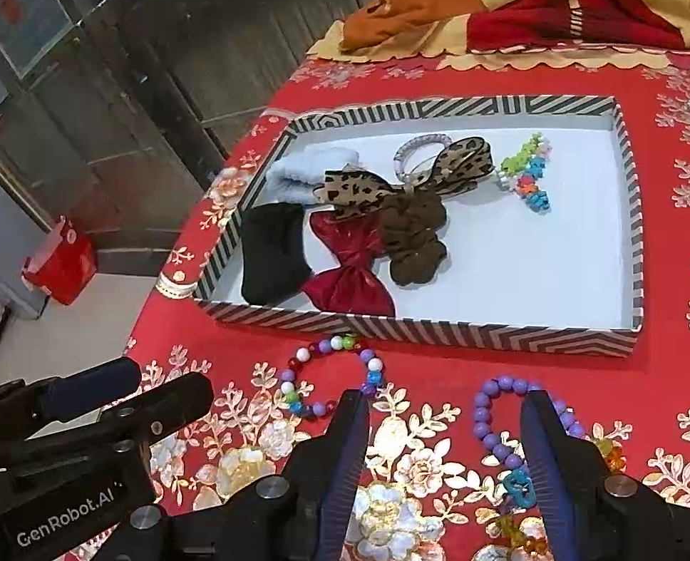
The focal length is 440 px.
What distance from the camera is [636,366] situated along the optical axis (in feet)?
0.707

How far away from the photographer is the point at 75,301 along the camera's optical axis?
218.6 cm

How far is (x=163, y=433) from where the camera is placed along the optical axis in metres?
0.146

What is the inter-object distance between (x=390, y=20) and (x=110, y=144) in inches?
48.49

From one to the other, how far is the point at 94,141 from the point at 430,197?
5.121ft

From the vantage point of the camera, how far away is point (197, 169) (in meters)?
1.348

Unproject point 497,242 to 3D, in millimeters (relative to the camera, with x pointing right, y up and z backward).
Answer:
(109, 28, -303)

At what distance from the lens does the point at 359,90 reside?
1.697 ft

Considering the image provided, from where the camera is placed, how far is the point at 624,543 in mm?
54

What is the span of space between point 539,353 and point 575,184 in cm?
14.7

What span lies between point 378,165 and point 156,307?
25.6 centimetres

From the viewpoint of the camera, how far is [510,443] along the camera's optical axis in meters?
0.224

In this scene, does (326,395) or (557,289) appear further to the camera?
(326,395)

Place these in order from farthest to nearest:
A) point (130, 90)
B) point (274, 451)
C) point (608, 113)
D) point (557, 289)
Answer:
point (130, 90), point (608, 113), point (274, 451), point (557, 289)

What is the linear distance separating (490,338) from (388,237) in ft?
0.352

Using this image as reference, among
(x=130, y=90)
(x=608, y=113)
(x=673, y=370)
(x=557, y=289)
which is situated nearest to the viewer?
(x=673, y=370)

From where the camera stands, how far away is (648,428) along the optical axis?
0.193 metres

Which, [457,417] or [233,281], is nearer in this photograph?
[457,417]

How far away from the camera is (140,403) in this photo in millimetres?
143

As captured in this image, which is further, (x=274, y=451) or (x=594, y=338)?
(x=274, y=451)

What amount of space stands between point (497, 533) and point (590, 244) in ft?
0.661

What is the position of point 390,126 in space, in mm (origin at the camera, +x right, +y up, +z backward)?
(41, 153, -417)

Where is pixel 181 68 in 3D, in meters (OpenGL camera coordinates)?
(-0.480, 0.574, -1.063)
